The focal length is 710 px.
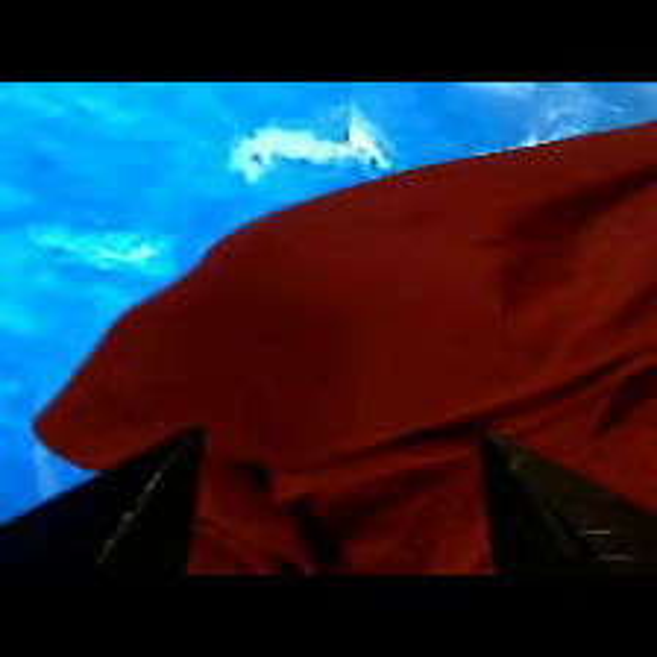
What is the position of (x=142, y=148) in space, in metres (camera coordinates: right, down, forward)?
(-0.051, -0.060, 0.218)

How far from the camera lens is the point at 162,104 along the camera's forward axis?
219 mm

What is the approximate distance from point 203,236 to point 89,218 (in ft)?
0.116

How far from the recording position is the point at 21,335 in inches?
8.40

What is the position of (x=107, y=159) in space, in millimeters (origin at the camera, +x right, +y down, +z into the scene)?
(-61, -55, 216)

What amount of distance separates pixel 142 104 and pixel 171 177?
24mm

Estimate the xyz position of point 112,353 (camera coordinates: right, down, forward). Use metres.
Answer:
(-0.061, 0.004, 0.222)

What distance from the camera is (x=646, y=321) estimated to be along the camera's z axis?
0.270 m

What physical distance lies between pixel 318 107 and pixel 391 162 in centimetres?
3.2

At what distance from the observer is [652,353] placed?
0.899ft

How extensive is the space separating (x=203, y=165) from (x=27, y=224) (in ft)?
0.186

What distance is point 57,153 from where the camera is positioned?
0.211 meters

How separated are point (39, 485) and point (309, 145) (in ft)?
0.457

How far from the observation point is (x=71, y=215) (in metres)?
0.214

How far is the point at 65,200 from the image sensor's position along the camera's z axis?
21.3 centimetres

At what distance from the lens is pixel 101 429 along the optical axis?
0.223 metres

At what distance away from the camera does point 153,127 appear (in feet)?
0.718

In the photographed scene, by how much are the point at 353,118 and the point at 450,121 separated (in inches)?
1.43
